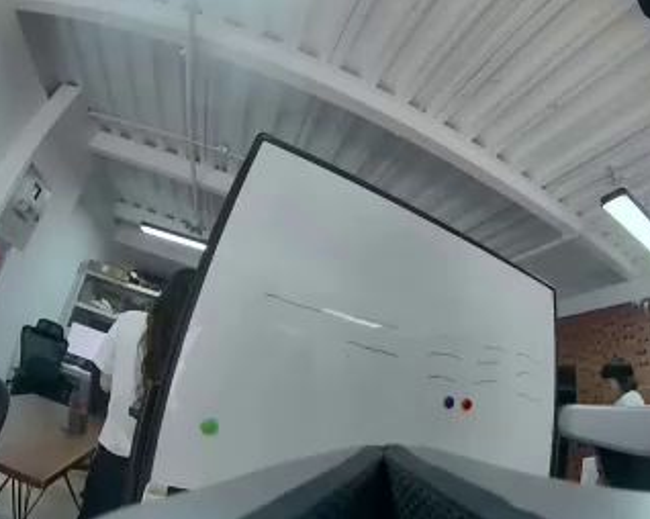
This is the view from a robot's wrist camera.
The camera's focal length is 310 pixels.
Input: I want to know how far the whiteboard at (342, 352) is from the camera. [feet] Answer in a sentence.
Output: That's 2.1 ft.
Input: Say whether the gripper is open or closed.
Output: It appears closed.
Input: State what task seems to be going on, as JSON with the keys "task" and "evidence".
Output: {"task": "unclear", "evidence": "The camera faces a whiteboard with a few dark marks and round coloured magnets, but nothing is seen being handled."}
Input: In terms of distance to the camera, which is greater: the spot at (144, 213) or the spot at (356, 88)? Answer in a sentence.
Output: I'd go with the spot at (144, 213).
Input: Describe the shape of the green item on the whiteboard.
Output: The green item is round.
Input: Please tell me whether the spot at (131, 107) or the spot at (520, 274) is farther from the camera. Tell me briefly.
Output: The spot at (131, 107).
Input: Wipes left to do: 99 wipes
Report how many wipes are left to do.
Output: There are 99 wipes left to do.
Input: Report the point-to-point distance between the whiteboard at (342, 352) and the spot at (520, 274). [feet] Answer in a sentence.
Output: My estimate is 2.6 ft.
